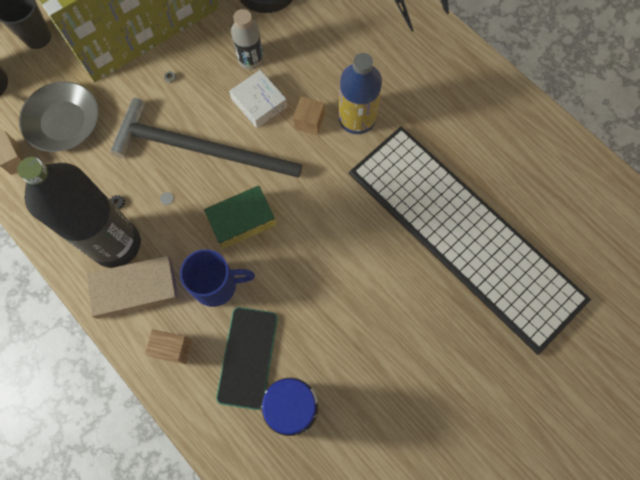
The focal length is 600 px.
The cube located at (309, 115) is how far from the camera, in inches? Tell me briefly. 41.3 inches.
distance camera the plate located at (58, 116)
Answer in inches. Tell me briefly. Somewhere near 43.2 inches.
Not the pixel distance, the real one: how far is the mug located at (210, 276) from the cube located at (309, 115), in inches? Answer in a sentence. They're about 12.8 inches apart.
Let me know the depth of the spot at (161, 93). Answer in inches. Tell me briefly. Estimated at 43.8 inches.
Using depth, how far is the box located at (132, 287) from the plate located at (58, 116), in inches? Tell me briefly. Best guess: 14.5 inches.
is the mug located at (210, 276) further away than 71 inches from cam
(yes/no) no
